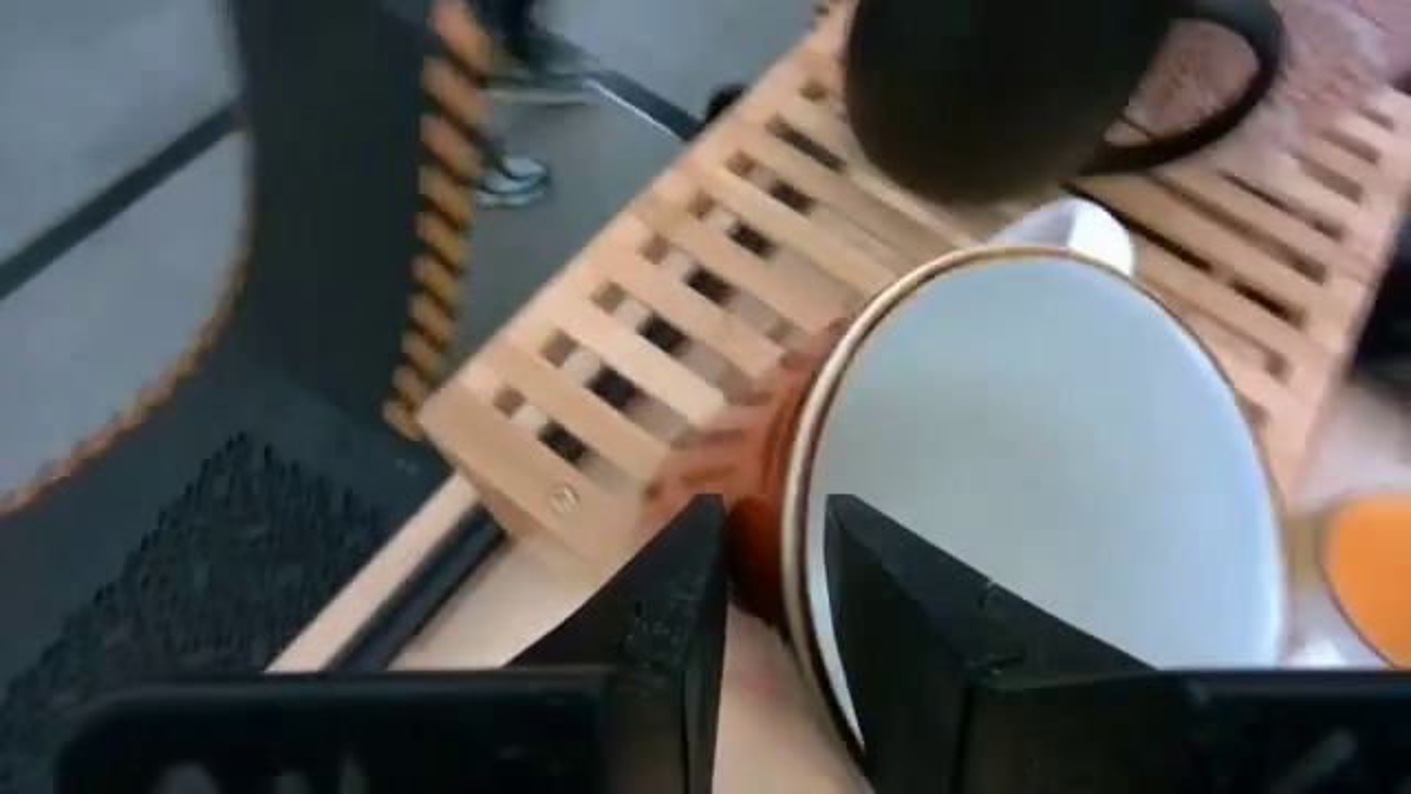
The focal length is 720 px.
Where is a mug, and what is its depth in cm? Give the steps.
Location: (993, 84)
Edge pixels: (845, 100), (1259, 100)
Size in pixels = 1259 − 845 = 414 px
Physical size ≈ 13.5 cm
Depth = focal length × physical size / size in pixels = 720 × 13.5 / 414 = 23.5 cm
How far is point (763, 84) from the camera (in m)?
0.31
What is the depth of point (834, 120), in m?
0.31
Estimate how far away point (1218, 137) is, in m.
0.25
